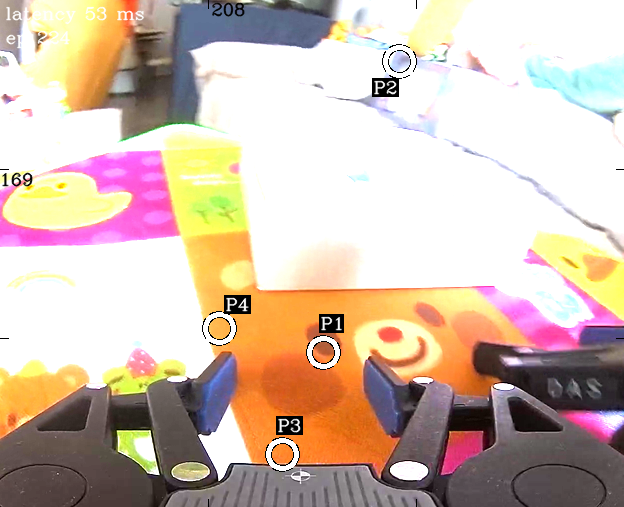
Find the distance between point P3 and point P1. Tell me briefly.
Just about 2.4 inches.
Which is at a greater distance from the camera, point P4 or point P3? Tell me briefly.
That's point P4.
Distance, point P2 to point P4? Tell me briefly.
They're about 57.8 inches apart.
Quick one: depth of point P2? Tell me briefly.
It's 52.5 inches away.
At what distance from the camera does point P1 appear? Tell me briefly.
About 7.2 inches from the camera.
